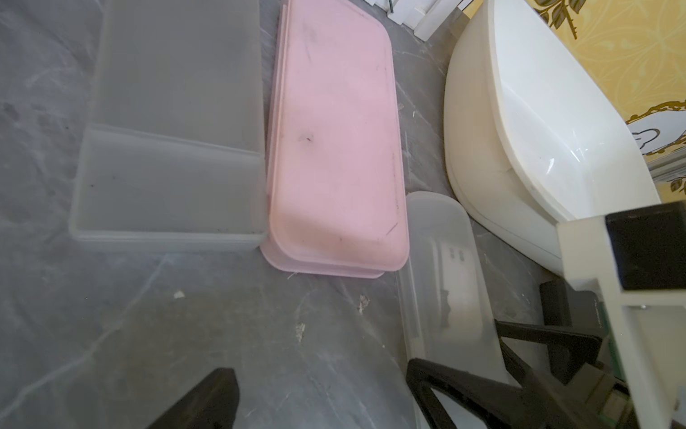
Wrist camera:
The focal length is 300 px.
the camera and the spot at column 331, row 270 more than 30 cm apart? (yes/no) No.
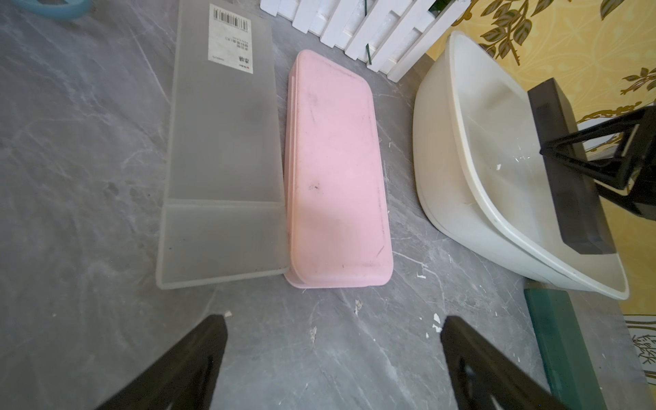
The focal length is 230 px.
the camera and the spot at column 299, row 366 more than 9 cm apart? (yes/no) Yes.
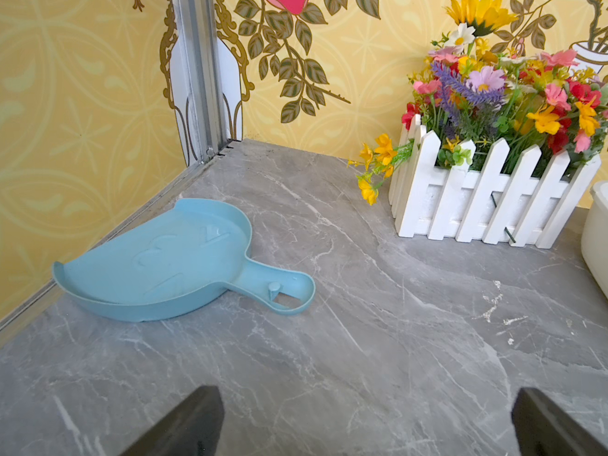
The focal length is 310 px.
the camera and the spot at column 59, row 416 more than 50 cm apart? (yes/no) No.
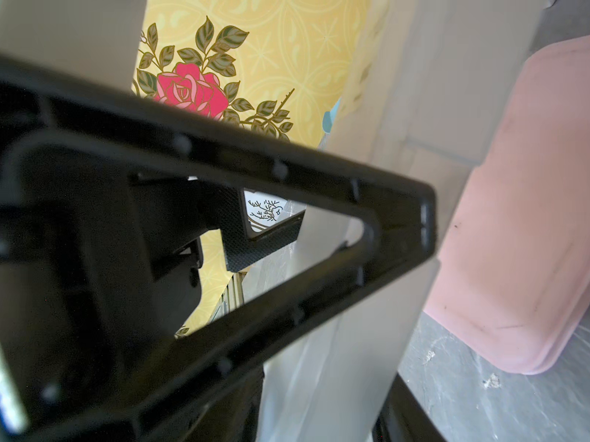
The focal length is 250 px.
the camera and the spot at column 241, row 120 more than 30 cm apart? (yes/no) Yes.
